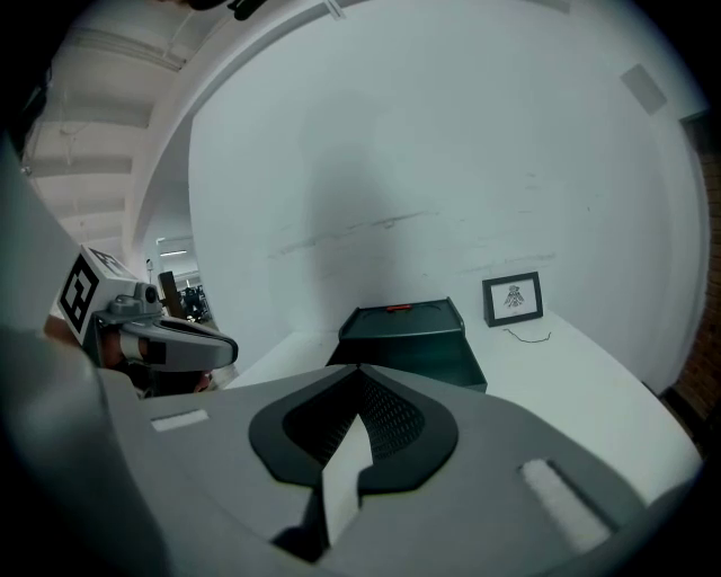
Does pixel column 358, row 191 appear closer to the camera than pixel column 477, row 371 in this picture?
No

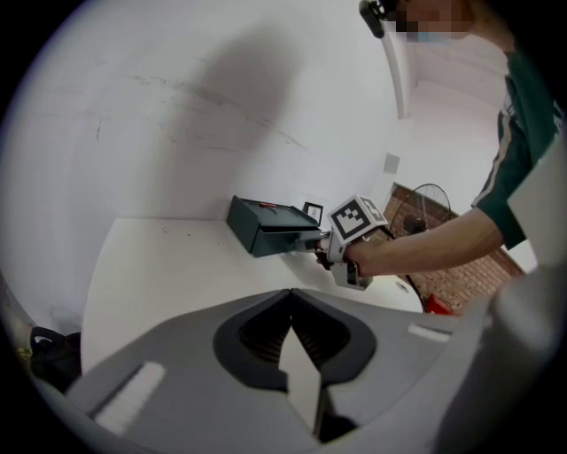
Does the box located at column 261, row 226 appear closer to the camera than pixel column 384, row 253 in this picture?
No

